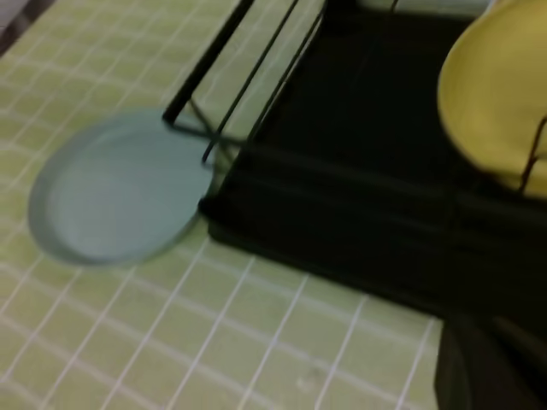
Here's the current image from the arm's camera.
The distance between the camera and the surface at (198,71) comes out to 367 millimetres.
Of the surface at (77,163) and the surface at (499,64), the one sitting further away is the surface at (77,163).
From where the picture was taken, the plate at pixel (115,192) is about 487 millimetres away.
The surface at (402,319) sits 364 millimetres from the camera.
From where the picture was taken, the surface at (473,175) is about 402 millimetres away.
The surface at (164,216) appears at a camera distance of 461 millimetres.
